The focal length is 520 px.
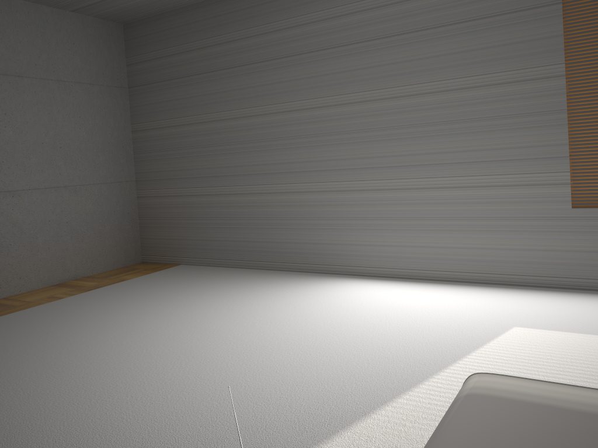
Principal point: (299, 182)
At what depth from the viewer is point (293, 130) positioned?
5491 mm

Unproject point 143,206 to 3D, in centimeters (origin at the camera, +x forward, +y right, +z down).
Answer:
(678, -204, 31)

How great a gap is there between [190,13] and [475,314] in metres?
4.58

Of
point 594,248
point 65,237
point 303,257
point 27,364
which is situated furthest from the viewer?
point 65,237

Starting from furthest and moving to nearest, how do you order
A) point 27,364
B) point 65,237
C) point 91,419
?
point 65,237 > point 27,364 > point 91,419

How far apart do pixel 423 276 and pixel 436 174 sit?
971 millimetres

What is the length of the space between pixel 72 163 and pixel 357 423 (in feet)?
16.1

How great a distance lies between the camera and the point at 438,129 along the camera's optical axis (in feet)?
15.4

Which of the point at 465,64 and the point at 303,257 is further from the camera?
the point at 303,257

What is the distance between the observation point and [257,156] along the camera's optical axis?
5759 mm

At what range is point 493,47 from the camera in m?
4.39

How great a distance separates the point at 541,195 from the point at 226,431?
126 inches

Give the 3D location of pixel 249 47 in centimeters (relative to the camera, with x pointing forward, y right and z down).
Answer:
(571, -55, -150)

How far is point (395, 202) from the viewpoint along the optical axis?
4945mm

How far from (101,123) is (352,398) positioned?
16.6 feet

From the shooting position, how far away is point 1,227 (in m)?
5.32

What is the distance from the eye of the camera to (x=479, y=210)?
454 centimetres

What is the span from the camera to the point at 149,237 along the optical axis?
266 inches

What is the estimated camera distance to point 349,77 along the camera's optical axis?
5106mm

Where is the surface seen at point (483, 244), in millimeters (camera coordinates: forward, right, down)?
(4547, 1623, 546)

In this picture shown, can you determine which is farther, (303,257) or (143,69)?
(143,69)

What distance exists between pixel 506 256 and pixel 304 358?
2244mm

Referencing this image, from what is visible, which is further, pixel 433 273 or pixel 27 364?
pixel 433 273
